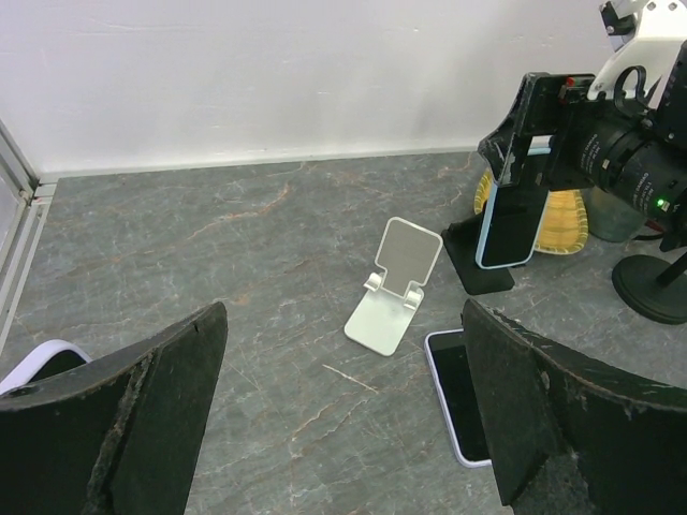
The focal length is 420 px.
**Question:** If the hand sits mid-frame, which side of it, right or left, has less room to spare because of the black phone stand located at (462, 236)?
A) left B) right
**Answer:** B) right

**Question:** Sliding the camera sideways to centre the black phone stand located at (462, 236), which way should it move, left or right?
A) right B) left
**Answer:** A) right

